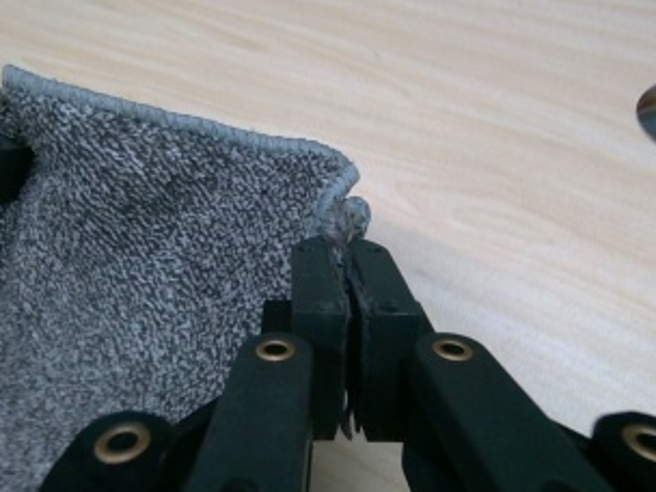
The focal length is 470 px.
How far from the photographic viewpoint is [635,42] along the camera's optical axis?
0.235 metres

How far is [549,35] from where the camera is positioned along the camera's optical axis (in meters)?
0.243

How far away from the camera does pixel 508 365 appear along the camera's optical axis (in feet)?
0.529

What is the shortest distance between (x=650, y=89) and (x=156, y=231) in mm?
223

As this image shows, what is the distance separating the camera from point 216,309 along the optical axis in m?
0.121

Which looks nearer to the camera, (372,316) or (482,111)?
(372,316)

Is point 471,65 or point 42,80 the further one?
point 471,65

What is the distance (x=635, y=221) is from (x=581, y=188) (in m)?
0.022

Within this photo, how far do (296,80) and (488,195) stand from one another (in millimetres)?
115

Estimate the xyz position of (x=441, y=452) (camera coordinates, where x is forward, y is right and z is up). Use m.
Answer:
(0.065, 0.015, -0.028)

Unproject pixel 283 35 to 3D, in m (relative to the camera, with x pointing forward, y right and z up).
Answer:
(0.264, -0.025, 0.120)

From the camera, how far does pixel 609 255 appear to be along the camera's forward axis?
0.179 meters

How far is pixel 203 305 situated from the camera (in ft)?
0.401

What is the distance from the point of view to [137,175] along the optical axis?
0.118 metres

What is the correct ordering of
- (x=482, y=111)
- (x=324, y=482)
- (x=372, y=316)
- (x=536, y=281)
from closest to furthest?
1. (x=372, y=316)
2. (x=324, y=482)
3. (x=536, y=281)
4. (x=482, y=111)

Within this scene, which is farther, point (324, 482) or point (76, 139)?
point (324, 482)

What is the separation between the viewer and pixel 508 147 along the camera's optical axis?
20.9 cm

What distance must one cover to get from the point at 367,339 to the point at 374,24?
23.1cm

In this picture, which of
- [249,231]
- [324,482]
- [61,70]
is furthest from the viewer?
[61,70]

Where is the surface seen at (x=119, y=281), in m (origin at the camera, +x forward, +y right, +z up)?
(0.129, -0.059, -0.010)

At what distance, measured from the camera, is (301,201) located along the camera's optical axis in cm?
11.3

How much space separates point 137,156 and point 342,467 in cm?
11.2

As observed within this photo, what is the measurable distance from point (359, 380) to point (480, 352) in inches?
0.82
